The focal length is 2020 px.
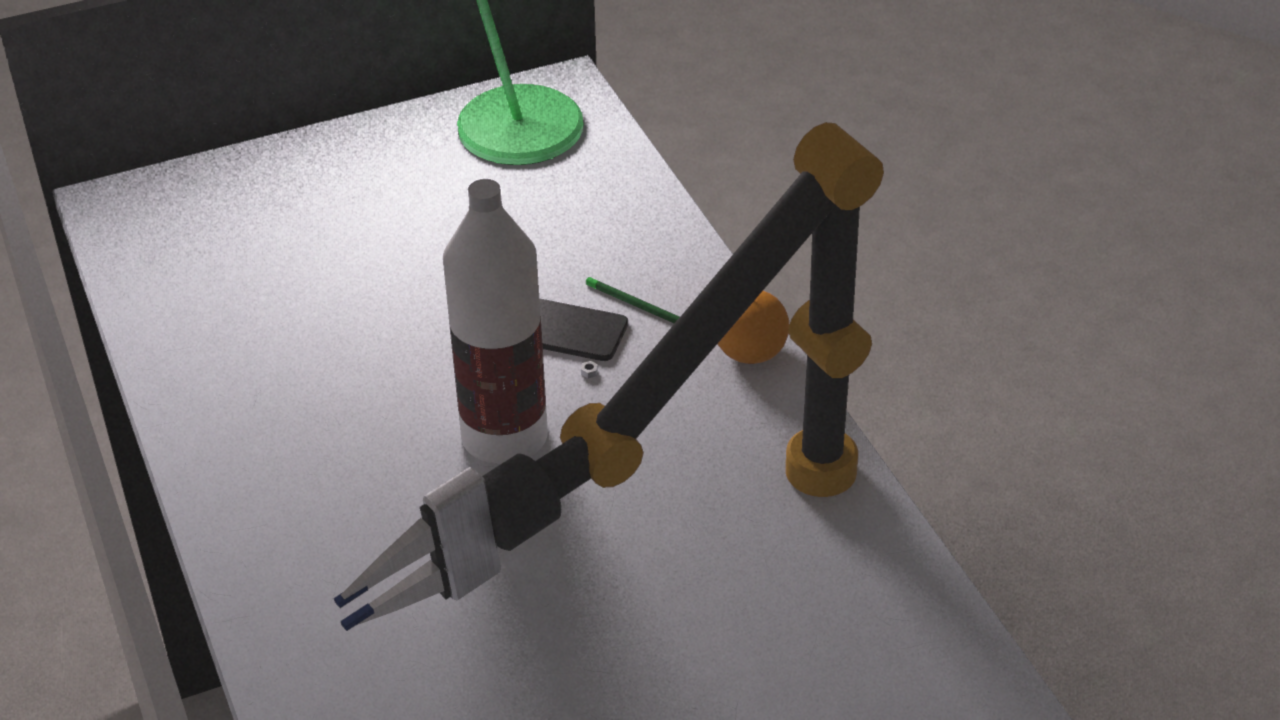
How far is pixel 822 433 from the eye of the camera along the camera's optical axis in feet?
6.33

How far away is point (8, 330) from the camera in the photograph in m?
3.60

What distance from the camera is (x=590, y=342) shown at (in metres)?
2.13

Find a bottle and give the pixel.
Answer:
(495,330)

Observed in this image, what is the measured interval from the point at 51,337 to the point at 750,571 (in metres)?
0.67

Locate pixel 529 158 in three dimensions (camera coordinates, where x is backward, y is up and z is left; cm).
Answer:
(-236.1, 23.6, 12.9)

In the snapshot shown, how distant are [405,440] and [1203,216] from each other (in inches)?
87.04

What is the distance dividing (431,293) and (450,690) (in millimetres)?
548

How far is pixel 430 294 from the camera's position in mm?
2203

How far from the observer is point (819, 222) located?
1.74 meters

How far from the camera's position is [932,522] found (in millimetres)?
3229

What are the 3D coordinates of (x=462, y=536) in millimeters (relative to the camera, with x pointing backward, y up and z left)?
(-1748, -153, 154)

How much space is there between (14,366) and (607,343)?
1.76 meters

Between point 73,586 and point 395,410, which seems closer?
point 395,410

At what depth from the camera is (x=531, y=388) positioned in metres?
1.96

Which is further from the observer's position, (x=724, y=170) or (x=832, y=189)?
(x=724, y=170)

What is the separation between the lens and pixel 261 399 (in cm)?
208.4

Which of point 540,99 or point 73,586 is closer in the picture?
point 540,99
